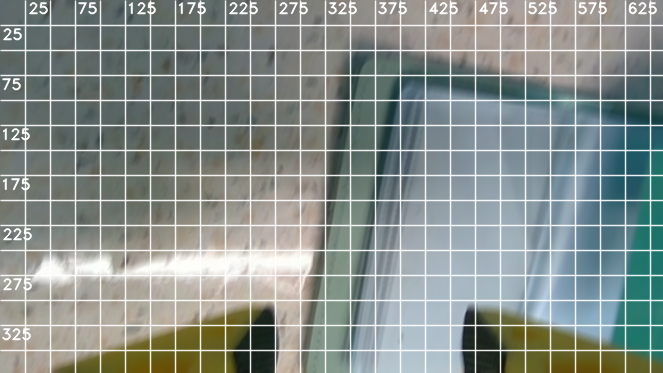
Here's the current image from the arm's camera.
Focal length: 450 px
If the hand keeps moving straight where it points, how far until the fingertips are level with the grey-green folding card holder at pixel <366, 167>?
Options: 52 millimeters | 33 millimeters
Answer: 52 millimeters
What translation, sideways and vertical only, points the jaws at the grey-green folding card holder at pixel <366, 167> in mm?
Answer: 1 millimeter left, 12 millimeters up
